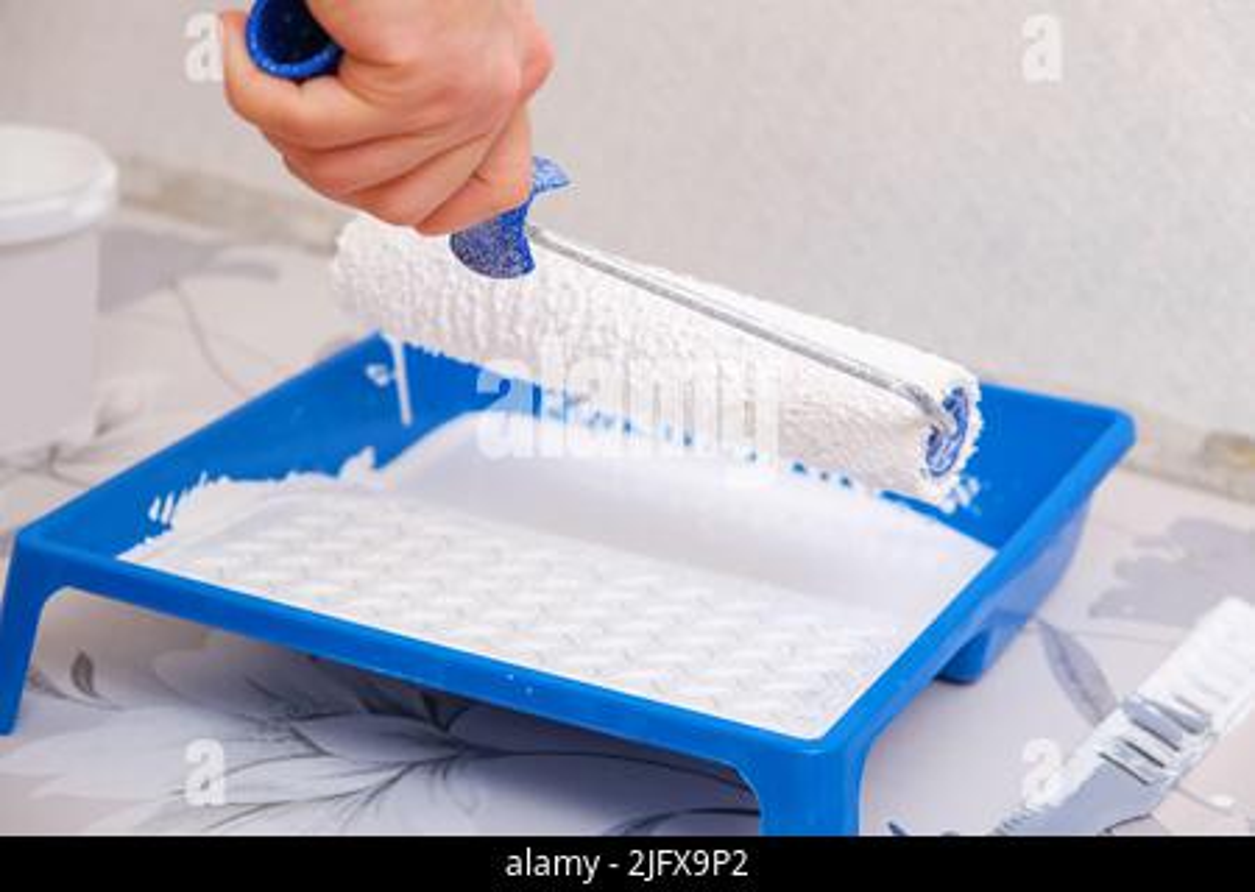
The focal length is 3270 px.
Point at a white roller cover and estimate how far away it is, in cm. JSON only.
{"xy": [665, 352], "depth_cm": 108.1}
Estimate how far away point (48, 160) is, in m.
1.200
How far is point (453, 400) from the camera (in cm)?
120.8
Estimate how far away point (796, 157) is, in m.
1.247
